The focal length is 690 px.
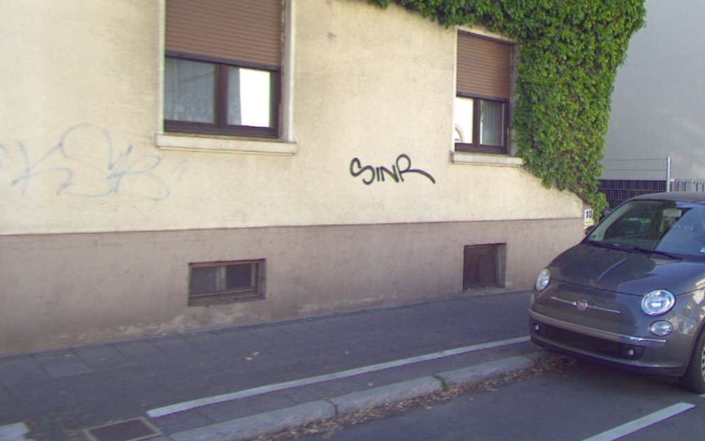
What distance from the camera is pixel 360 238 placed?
25.8 ft

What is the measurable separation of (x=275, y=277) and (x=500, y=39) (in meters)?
4.49

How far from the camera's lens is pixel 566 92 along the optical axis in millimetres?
9376

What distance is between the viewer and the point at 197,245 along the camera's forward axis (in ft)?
22.3

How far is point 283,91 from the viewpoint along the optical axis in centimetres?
735

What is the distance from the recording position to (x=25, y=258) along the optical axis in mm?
5994

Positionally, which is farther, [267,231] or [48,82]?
[267,231]

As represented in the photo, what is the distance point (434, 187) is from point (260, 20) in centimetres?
284

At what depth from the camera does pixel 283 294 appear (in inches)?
289

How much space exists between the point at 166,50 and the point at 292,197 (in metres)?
1.86

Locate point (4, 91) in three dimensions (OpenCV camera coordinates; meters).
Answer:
(-2.75, -1.00, 5.84)

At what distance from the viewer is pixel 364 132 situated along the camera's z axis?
7876mm

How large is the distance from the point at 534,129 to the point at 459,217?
170 cm

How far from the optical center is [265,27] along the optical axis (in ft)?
23.6

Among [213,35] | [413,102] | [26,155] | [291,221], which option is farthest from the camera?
[413,102]

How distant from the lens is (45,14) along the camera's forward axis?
19.5ft

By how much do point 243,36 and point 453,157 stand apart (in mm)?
3005

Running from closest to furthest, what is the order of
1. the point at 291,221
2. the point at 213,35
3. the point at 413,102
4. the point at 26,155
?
the point at 26,155
the point at 213,35
the point at 291,221
the point at 413,102

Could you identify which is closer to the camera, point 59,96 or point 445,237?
point 59,96

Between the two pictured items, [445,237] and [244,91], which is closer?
[244,91]

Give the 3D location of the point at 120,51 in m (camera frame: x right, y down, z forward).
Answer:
(-2.02, -1.44, 6.30)

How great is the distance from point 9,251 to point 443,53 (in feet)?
16.8

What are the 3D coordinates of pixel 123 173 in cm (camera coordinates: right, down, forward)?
(-201, -41, 641)
